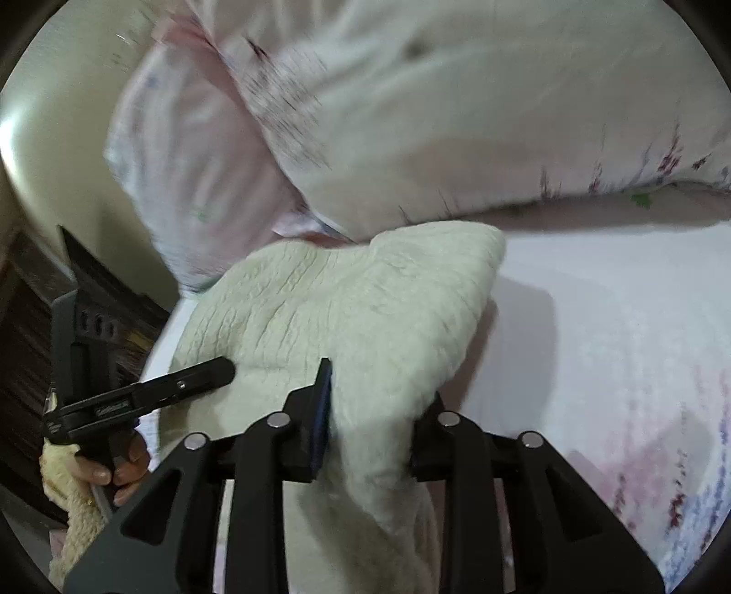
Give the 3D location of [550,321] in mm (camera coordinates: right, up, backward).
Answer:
(108, -13, -136)

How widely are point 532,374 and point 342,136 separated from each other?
191 millimetres

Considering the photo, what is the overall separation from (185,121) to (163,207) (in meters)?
0.15

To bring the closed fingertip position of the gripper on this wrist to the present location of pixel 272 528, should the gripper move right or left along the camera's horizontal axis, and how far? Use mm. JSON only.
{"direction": "left", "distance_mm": 19}

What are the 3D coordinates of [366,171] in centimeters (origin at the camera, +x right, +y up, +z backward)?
(0.2, 9.2, -18.9)

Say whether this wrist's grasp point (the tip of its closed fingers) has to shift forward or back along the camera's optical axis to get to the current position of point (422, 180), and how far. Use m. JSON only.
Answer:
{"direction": "forward", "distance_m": 0.049}

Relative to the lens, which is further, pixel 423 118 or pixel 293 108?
pixel 293 108

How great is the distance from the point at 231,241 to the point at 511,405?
13.92 inches

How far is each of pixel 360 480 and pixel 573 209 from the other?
0.23 metres

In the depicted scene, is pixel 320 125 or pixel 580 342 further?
pixel 320 125

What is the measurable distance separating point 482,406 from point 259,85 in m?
0.28

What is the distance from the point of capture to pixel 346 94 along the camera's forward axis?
0.480ft

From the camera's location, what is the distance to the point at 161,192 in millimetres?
301

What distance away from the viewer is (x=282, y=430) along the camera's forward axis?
0.07 meters

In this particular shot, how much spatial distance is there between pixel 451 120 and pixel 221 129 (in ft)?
0.83

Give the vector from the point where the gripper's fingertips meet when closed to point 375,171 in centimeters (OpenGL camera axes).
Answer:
(0.7, 12.6, -5.6)

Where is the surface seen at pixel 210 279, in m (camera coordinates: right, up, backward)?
(-0.274, 0.033, -0.449)

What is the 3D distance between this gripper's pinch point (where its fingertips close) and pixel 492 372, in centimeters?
7.1

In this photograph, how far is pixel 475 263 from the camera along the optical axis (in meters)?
0.10

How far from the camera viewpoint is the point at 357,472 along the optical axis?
0.256 feet

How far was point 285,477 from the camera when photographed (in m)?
0.07

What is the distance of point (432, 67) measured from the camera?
0.11m

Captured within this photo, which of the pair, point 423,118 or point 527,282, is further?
point 527,282

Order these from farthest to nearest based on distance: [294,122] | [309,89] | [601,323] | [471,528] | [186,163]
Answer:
[186,163] → [294,122] → [309,89] → [601,323] → [471,528]

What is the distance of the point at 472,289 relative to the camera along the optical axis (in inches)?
3.78

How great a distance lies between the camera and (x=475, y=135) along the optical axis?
0.13m

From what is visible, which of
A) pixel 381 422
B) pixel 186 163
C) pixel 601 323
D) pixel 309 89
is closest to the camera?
pixel 381 422
